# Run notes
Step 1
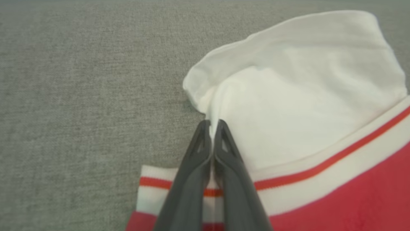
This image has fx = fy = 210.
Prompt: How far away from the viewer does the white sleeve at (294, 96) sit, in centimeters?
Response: 11.6

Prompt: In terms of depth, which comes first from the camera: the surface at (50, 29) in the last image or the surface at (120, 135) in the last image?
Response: surface at (120, 135) in the last image

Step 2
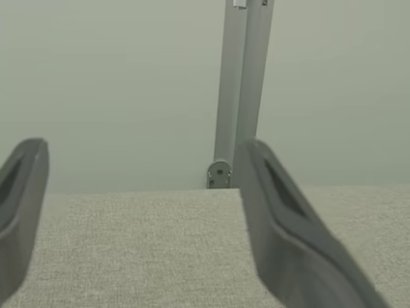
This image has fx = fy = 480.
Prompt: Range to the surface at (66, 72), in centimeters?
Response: 61.8

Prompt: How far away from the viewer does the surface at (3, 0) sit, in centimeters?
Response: 55.8

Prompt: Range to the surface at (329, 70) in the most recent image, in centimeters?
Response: 71.5

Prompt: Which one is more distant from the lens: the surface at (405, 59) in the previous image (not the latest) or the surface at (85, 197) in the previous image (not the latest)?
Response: surface at (405, 59) in the previous image (not the latest)

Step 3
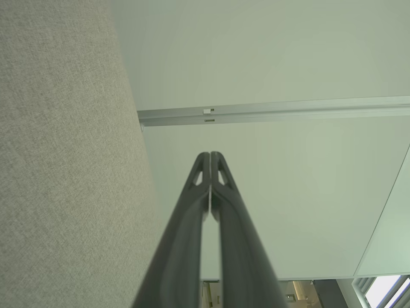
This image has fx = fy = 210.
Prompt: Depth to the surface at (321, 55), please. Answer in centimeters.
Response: 58.4

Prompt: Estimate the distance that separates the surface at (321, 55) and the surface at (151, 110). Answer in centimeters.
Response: 55.0

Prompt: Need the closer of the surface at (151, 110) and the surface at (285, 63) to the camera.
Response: surface at (285, 63)

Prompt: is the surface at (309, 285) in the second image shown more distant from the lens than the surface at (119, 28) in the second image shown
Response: Nope.

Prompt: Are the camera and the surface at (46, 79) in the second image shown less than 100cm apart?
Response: Yep.

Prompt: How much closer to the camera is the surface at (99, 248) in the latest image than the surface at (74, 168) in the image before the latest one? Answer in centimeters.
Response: 44.3

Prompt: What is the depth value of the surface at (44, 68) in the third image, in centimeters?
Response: 17.2

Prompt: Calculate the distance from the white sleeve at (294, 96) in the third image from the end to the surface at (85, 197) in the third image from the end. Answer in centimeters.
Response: 11.5

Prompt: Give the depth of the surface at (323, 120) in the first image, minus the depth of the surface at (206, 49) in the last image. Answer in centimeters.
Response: -49.1

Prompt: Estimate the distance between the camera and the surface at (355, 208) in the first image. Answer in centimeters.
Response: 9.0

